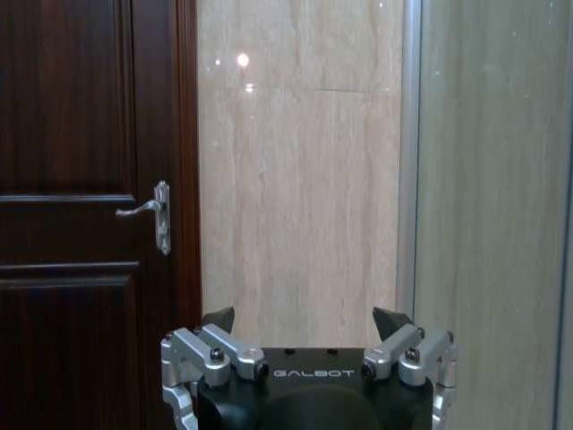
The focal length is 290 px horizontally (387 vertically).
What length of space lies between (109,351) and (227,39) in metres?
0.70

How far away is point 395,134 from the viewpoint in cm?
74.6

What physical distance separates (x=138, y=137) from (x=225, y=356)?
767 mm

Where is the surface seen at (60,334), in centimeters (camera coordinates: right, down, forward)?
(-62.4, 23.8, 78.2)

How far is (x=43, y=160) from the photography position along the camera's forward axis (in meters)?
0.75

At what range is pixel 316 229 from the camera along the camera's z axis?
2.420 ft

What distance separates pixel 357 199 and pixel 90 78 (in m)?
0.73

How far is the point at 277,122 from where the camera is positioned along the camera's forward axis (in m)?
0.71

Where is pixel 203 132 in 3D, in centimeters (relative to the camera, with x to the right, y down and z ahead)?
(-20.5, -15.5, 69.1)

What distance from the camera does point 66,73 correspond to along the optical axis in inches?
29.22

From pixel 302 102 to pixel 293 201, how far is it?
0.18 metres

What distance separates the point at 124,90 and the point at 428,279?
2.859ft

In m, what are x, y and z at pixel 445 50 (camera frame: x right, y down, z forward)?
(0.380, -0.306, 0.703)

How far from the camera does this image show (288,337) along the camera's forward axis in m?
0.75

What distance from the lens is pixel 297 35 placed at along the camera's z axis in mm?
703

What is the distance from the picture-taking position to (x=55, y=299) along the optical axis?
77.4 cm

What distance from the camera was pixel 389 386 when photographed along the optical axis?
0.13 metres

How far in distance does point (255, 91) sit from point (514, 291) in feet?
1.94
